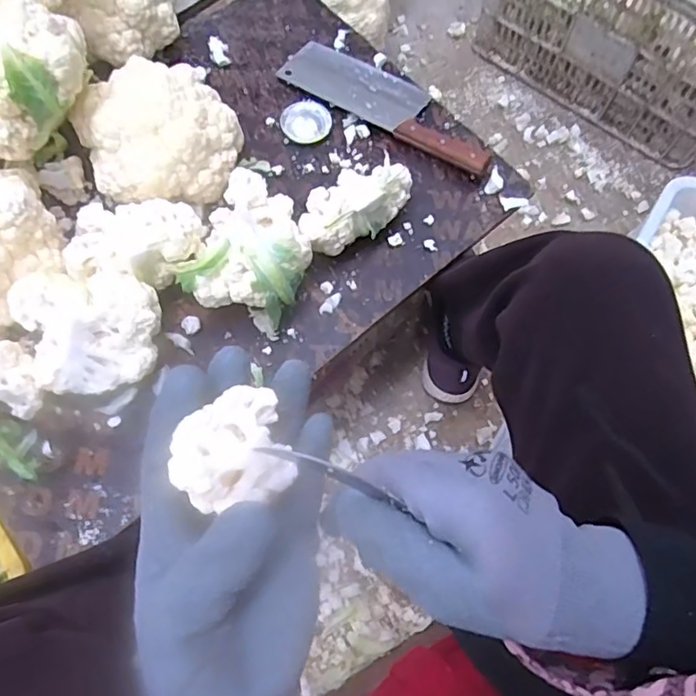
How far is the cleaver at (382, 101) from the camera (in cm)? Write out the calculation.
Endpoints: (293, 55), (491, 155)
Actual size ≈ 29.2 cm
Apparent size = √((491 - 293)² + (155 - 55)²) = 222 px
Focal length ≈ 590 px
Distance from the camera = focal length × actual size / apparent size = 590 × 29.2 / 222 = 77.6 cm
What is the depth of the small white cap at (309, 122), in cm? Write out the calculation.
Endpoints: (279, 122), (332, 122)
Actual size ≈ 6.9 cm
Apparent size = 332 - 279 = 53 px
Distance from the camera = focal length × actual size / apparent size = 590 × 6.9 / 53 = 76.8 cm
